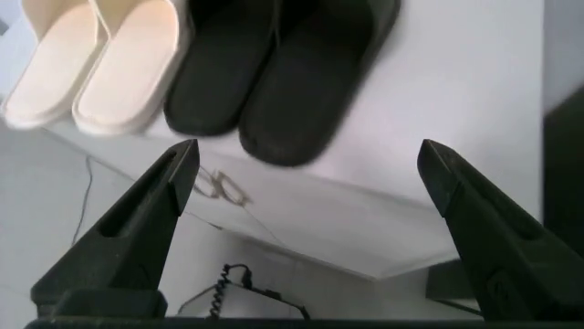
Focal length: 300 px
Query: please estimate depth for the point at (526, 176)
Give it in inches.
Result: Looks like 9.4in.
